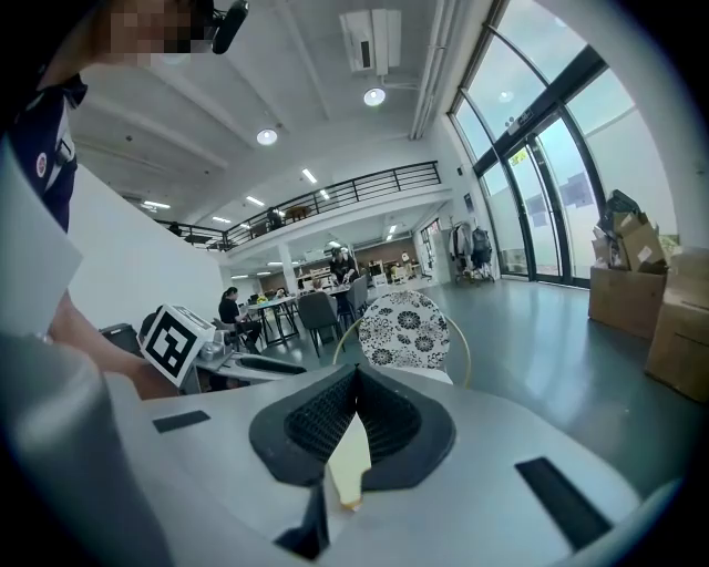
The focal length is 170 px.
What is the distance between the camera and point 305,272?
5098 mm

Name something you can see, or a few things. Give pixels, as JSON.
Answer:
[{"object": "bread", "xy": [348, 460]}]

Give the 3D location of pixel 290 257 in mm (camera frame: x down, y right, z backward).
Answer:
(-810, -2091, -5139)

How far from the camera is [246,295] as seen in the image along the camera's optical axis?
6.502m

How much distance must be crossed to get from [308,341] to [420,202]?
4446 mm

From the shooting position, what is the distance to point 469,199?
3.355 metres

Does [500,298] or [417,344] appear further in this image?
[500,298]

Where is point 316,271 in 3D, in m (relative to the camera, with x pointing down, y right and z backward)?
(-0.331, -1.214, -5.026)

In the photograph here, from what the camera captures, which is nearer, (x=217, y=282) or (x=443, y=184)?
(x=217, y=282)

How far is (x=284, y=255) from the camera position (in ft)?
15.804

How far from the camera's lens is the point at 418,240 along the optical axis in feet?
20.410

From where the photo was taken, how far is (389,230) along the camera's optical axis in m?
6.154

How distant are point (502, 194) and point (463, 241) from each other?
1326 millimetres

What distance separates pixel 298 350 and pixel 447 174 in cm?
548.8

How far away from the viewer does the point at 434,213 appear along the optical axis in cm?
533.4

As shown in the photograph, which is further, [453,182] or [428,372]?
[453,182]

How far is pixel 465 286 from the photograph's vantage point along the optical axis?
3570 millimetres

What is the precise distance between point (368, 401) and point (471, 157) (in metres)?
5.014
